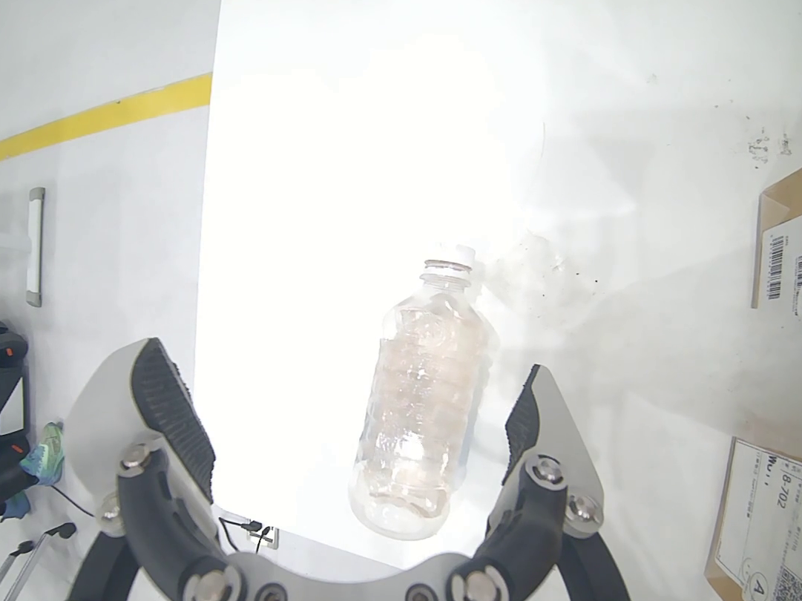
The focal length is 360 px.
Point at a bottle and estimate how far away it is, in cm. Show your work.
Position in the image: (433, 335)
Opposite edges: (392, 536), (452, 249)
Size in pixels = sqrt((452 - 392)^2 + (536 - 249)^2) = 293 px
Physical size: about 17.9 cm
Depth = focal length * physical size / size in pixels = 360 * 17.9 / 293 = 22.0 cm
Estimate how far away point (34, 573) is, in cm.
147.5
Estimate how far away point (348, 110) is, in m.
0.273
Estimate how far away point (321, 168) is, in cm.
28.3
